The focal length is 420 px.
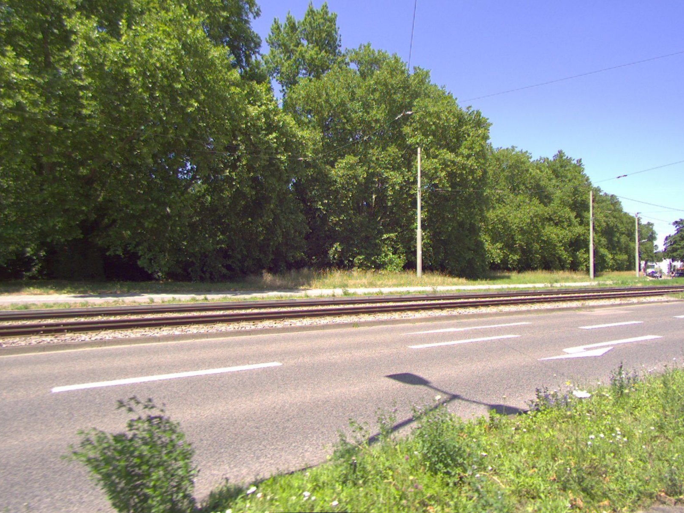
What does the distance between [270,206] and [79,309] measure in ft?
52.3

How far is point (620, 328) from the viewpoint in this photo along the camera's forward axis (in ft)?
35.8

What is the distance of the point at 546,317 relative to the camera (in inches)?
529

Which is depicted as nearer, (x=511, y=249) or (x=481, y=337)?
(x=481, y=337)

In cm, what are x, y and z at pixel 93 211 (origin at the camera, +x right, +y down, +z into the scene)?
(-1431, -250, 2359)

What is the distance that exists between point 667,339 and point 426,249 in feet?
104

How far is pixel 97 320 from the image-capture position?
10.4 metres

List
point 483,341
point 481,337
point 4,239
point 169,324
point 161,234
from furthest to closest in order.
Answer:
1. point 161,234
2. point 4,239
3. point 169,324
4. point 481,337
5. point 483,341

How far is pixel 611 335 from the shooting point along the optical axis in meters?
9.81

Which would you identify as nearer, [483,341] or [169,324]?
[483,341]

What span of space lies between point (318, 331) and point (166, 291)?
39.0ft

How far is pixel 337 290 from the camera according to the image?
20.9 metres

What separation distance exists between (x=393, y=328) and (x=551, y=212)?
67760 millimetres

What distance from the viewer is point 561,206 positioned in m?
69.6

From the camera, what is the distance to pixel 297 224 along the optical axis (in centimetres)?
3369

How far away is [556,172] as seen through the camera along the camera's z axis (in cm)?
7921

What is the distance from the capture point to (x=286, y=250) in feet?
108

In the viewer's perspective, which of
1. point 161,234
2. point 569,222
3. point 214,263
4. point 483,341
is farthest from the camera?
point 569,222

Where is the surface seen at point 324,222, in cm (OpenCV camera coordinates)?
(-164, -308, 3928)

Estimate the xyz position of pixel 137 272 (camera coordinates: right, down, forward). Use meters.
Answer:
(-16.74, 1.26, 33.56)

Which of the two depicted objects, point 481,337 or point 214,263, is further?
point 214,263

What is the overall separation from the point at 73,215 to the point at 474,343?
64.7ft

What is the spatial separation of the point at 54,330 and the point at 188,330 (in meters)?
2.71
